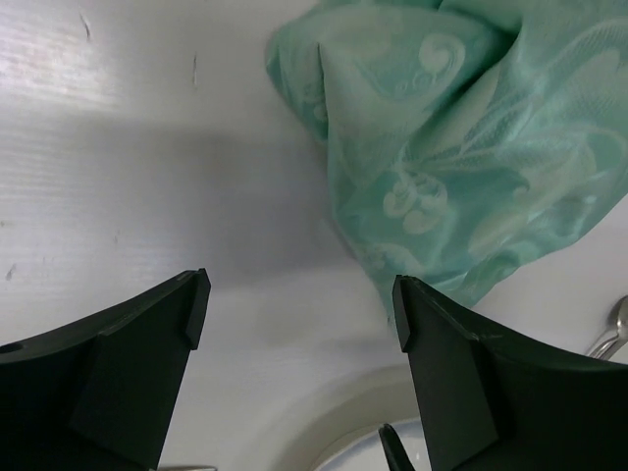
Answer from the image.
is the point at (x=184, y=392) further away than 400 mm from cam no
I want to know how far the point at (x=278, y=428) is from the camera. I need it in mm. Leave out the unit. 298
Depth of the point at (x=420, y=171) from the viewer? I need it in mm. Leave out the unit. 194
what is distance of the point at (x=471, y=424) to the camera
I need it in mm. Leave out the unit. 82
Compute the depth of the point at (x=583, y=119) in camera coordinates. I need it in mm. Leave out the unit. 166
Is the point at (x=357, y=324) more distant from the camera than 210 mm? yes
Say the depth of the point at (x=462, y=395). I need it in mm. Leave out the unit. 87
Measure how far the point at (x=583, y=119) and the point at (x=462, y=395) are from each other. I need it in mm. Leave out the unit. 145
